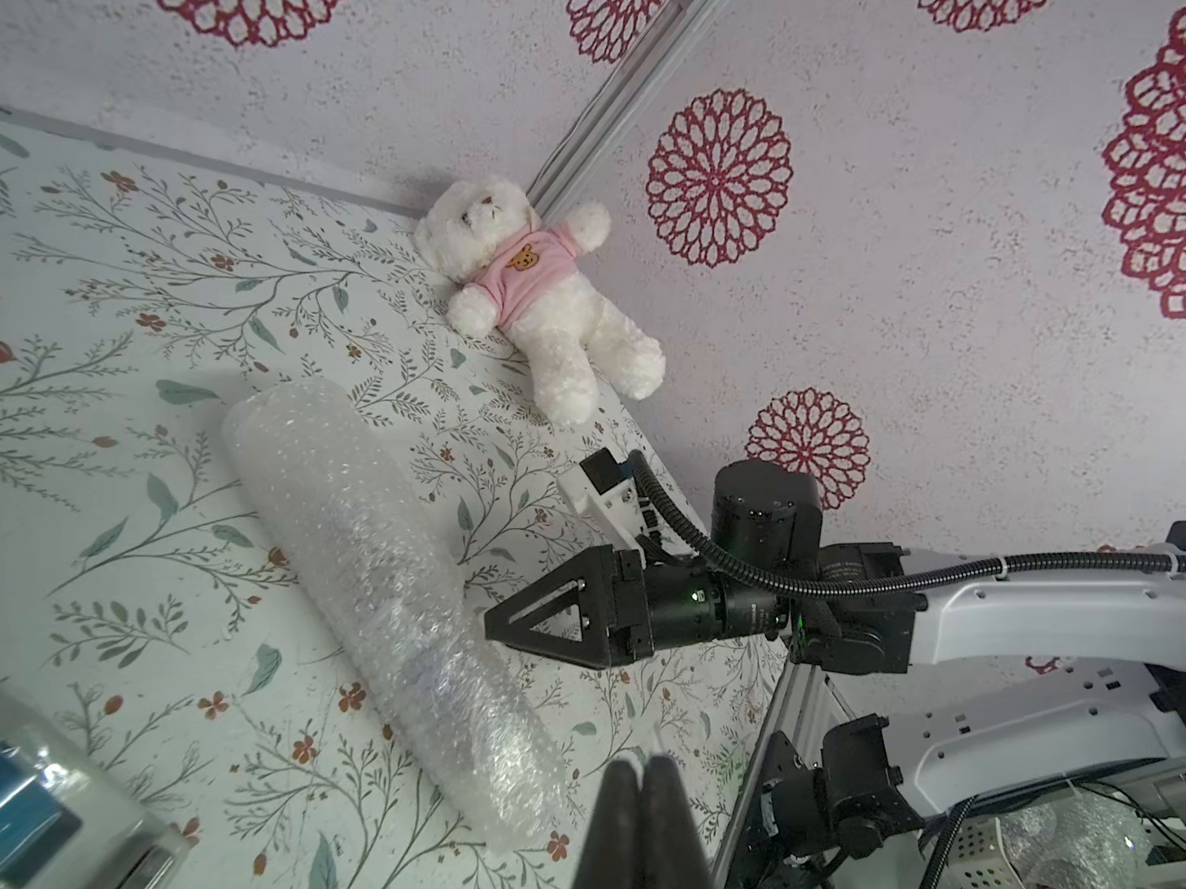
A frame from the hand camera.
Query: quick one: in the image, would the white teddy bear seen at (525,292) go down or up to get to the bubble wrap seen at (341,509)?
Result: down
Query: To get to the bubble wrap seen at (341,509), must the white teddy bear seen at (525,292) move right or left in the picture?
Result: left
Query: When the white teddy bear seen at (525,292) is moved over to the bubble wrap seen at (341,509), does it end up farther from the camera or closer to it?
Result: closer
